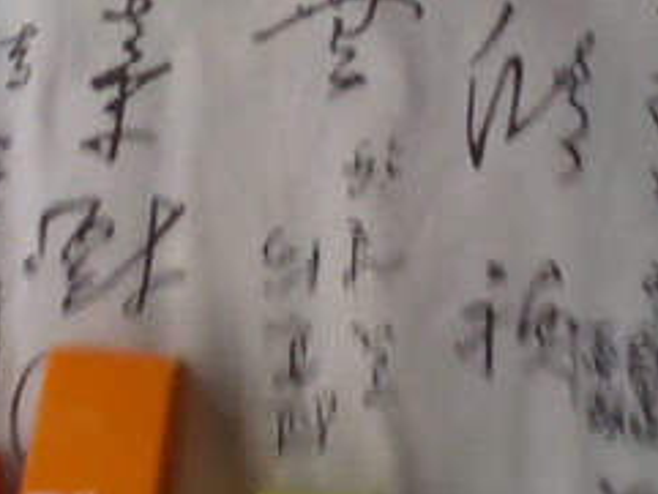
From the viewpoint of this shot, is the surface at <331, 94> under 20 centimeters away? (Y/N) N.
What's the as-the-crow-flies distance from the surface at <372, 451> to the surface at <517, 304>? Around 5.6 centimeters.
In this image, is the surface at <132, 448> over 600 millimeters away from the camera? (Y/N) N.
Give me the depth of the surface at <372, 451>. Around 32.7 centimeters.
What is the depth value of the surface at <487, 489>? Around 32.7 centimeters.
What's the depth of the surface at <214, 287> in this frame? Around 32.9 centimeters.
